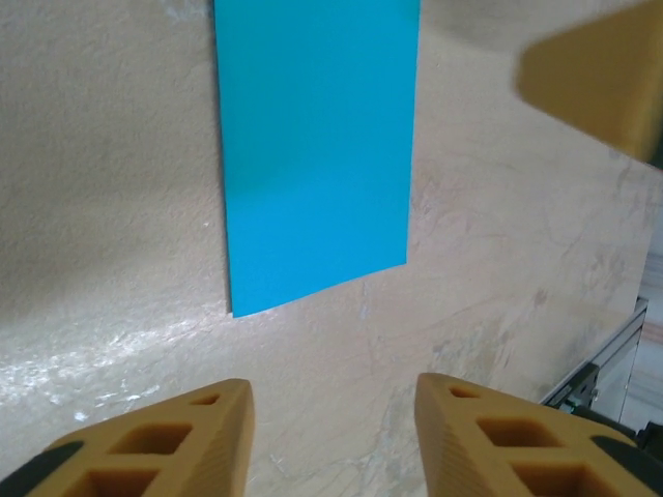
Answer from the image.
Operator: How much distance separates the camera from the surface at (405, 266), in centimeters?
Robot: 21.0 cm
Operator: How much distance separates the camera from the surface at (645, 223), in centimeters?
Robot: 49.6 cm
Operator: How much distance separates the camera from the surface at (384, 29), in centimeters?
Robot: 16.5 cm
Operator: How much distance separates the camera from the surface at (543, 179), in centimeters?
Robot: 28.9 cm
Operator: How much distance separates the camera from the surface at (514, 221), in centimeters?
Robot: 27.6 cm
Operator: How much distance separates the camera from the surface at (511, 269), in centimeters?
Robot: 28.9 cm
